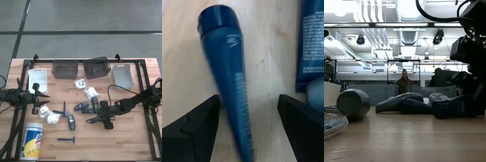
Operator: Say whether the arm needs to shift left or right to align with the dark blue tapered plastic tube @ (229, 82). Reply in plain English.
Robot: I'm going with left.
